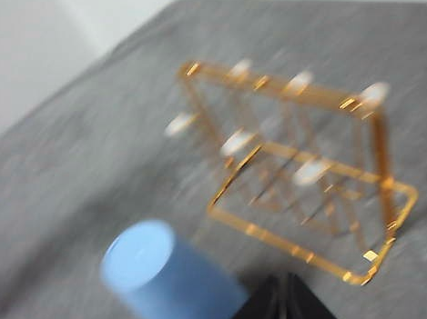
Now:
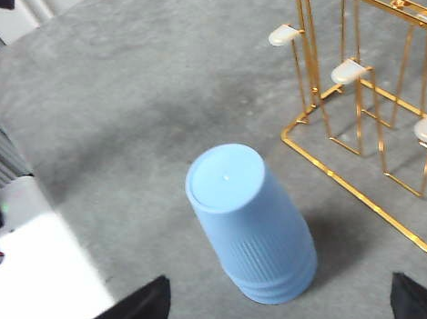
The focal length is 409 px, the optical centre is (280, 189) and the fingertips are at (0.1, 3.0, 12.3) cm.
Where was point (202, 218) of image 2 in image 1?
[125, 295]
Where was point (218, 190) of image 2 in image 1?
[134, 266]
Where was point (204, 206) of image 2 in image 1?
[123, 284]
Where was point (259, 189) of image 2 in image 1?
[171, 256]
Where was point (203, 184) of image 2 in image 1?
[119, 265]
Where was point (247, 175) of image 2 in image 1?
[158, 247]
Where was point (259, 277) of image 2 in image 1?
out of view
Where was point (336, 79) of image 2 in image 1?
[227, 152]
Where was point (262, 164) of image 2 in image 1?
[172, 234]
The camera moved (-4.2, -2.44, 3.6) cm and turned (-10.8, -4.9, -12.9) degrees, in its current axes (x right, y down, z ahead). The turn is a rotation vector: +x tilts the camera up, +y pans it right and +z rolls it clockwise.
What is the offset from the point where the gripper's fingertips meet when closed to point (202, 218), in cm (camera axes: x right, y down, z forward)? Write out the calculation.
Same point in image 1: (125, 295)
Lens distortion: small
Without the rotation = (125, 295) rotated by (10.8, 4.9, 12.9) degrees = (156, 183)
Shift in x = 156 - 202 = -46 px
Pixels from centre = 156 - 280 = -124 px
Depth = (focal length * move right - pixels from centre * move ahead) / shift = (409 * (-4.2) - (-124) * 3.6) / (-46) = (-1717.8 - (-446.4)) / (-46) = -1271.4 / (-46) = 27.6 cm
Right of the camera = (x - centre x) * depth / focal length = (202 - 280) * 27.6 / 409 = -5.3 cm
Down from the camera = (y - centre y) * depth / focal length = (218 - 189) * 27.6 / 409 = 2.0 cm
Offset = (right, down, depth) - fingertips = (-5.3, 2.0, 27.6) - (0.1, 3.0, 12.3) = (-5.4, -1.0, 15.3) cm
Between the fingers? no
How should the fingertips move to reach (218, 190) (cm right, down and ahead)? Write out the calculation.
Same point in image 1: (134, 266)
Lens distortion: small
Without the rotation = (134, 266) rotated by (10.8, 4.9, 12.9) degrees = (169, 158)
Shift in x = 169 - 218 = -49 px
Pixels from centre = 169 - 280 = -111 px
Depth = (focal length * move right - pixels from centre * move ahead) / shift = (409 * (-4.2) - (-111) * 3.6) / (-49) = (-1717.8 - (-399.6)) / (-49) = -1318.2 / (-49) = 26.9 cm
Right of the camera = (x - centre x) * depth / focal length = (218 - 280) * 26.9 / 409 = -4.1 cm
Down from the camera = (y - centre y) * depth / focal length = (190 - 189) * 26.9 / 409 = 0.1 cm
Offset = (right, down, depth) - fingertips = (-4.1, 0.1, 26.9) - (0.1, 3.0, 12.3) = (-4.2, -2.9, 14.6) cm
Between the fingers? no
